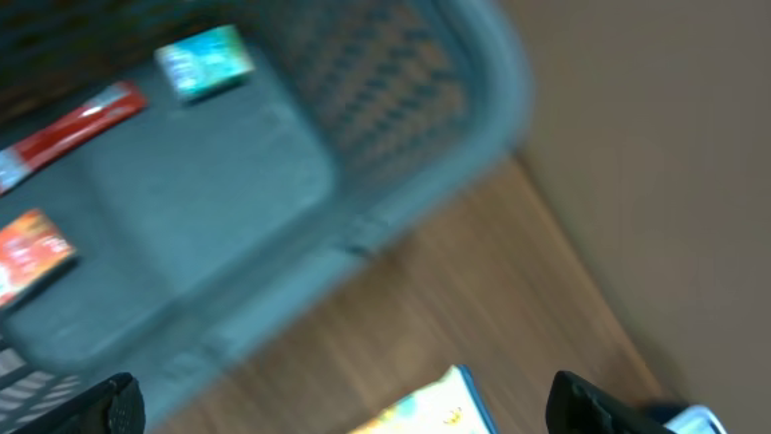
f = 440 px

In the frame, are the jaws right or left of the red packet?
right
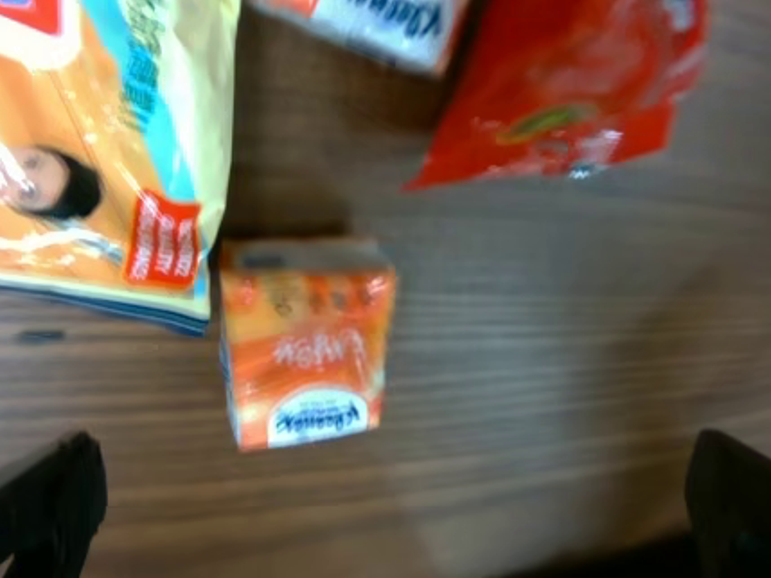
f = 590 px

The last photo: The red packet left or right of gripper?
right
